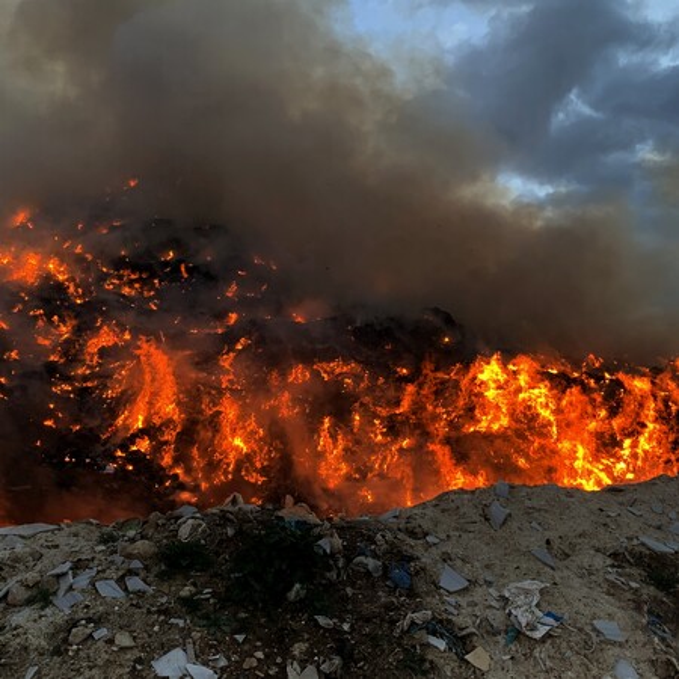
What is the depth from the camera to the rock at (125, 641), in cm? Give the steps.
Opposite edges: (113, 642), (135, 642)
True span across the view: about 21.2 cm
Span in the image = 135 - 113 = 22 px
Focal length: about 550 px
Distance from the camera = focal length * true span / span in the image = 550 * 21.2 / 22 = 530.0 cm
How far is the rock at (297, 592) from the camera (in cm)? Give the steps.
Opposite edges: (303, 585), (289, 602)
True span across the view: about 25.1 cm
Span in the image = sqrt((303 - 289)^2 + (602 - 585)^2) = 22 px
Distance from the camera = focal length * true span / span in the image = 550 * 25.1 / 22 = 627.5 cm
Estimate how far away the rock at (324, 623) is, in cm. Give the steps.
Opposite edges: (313, 616), (334, 627)
True span across the view: about 25.0 cm
Span in the image = sqrt((334 - 313)^2 + (627 - 616)^2) = 24 px
Distance from the camera = focal length * true span / span in the image = 550 * 25.0 / 24 = 572.9 cm
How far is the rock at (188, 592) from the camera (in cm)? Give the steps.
Opposite edges: (178, 592), (197, 592)
True span across the view: about 21.0 cm
Span in the image = 197 - 178 = 19 px
Distance from the camera = focal length * true span / span in the image = 550 * 21.0 / 19 = 607.9 cm
